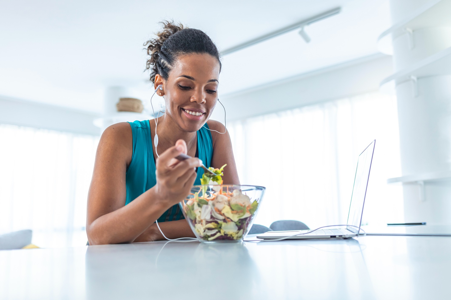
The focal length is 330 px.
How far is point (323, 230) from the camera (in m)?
0.898
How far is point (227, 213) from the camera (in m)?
0.745
